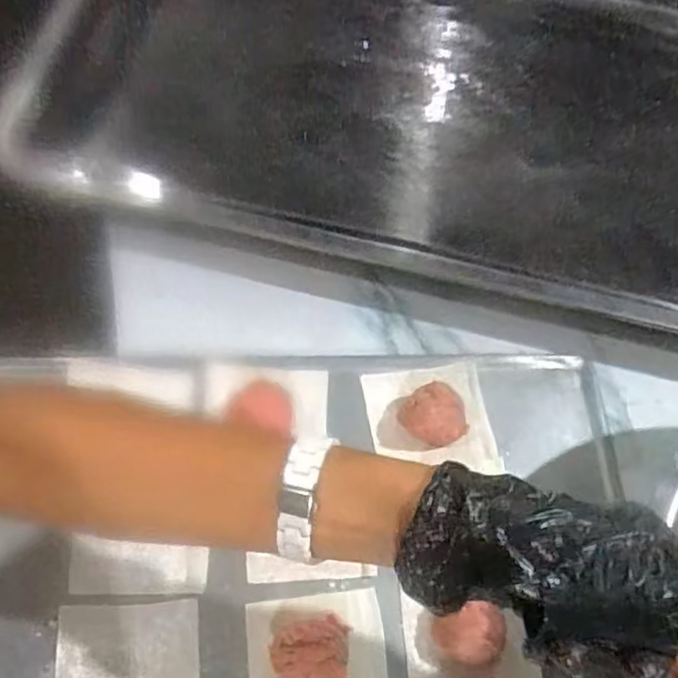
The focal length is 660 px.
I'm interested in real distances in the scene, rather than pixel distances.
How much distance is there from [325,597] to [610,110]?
496mm

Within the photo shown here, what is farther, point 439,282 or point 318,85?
point 318,85

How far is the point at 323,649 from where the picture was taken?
0.35 m

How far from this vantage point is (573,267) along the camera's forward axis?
0.54m

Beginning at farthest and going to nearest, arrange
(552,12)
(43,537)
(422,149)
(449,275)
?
(552,12) > (422,149) > (449,275) > (43,537)

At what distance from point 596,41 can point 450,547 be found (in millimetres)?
576

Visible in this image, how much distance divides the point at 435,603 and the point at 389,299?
0.31m

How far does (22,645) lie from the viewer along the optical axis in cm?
36.3

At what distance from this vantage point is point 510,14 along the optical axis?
0.67m

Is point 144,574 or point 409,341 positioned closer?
point 144,574

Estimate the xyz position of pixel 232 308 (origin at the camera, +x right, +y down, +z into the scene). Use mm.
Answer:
(-82, -20, 517)

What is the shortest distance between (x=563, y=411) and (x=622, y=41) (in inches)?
14.73

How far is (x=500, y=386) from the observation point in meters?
0.50

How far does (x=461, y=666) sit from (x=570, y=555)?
0.653 feet

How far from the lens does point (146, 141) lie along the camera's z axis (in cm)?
59.1

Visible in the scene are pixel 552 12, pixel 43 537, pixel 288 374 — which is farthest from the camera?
pixel 552 12

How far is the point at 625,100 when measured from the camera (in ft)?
2.10

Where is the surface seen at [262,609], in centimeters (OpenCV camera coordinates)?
(-4.8, 17.0, 38.9)

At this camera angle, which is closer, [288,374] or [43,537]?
[43,537]

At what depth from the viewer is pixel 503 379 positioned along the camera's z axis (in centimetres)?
49.9

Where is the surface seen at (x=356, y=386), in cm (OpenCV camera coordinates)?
(1.3, 3.7, 48.4)

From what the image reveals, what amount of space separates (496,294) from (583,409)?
0.361 ft

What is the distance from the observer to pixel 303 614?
1.273 ft
